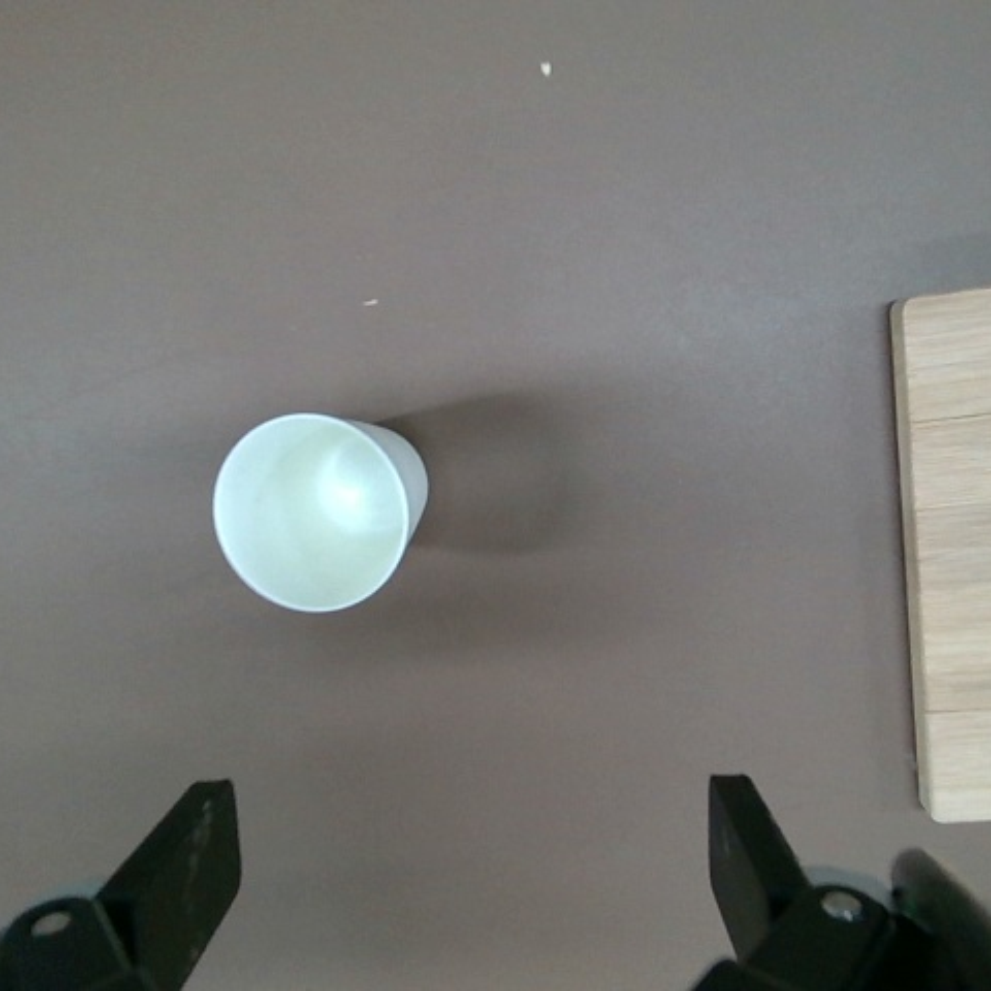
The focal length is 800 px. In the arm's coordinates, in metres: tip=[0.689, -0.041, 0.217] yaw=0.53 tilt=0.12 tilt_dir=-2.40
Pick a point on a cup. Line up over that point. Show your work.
Cup: pixel (321, 496)
Spot straight below the gripper: (553, 559)
Gap right in the picture ~ -0.110 m
Gap up in the picture ~ 0.030 m
Picture right, in the arm's axes = (cos(yaw), sin(yaw)) = (cos(0.53), sin(0.53)) = (0.863, 0.506)
Picture up, in the arm's axes = (-sin(yaw), cos(yaw)) = (-0.506, 0.863)
Move = gap right * picture right + gap up * picture up = -0.110 * (0.863, 0.506) + 0.030 * (-0.506, 0.863) = (-0.110, -0.030) m
Goal = tip + move = (0.689, -0.041) + (-0.110, -0.030) = (0.579, -0.071) m
Length of the move = sqrt((-0.110)**2 + (-0.030)**2) = 0.114 m
Already lined up (within 0.02 m)? 0.114 >= 0.02, so no
